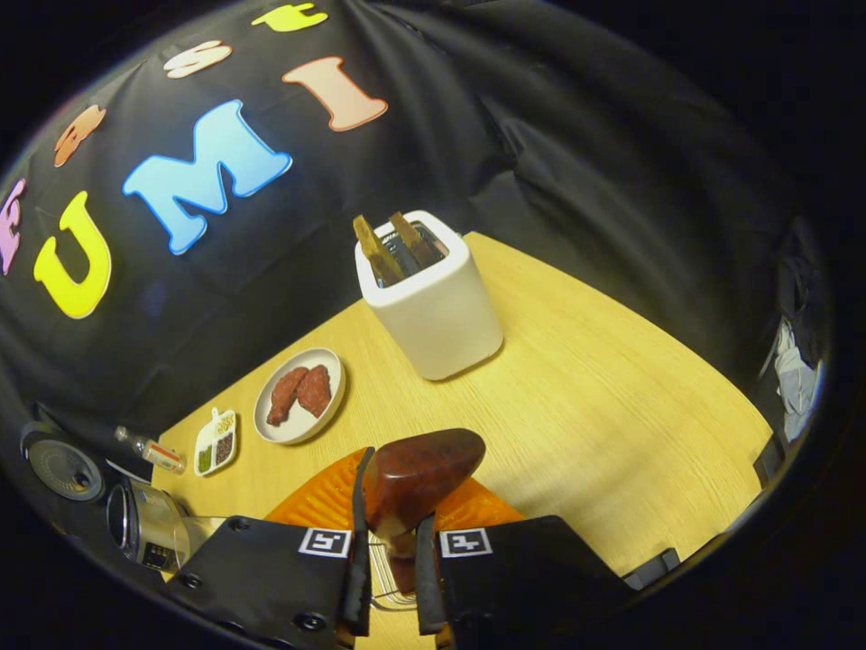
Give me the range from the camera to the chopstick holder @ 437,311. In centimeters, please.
29.2 cm
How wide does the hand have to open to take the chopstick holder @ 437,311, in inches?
4.6 in
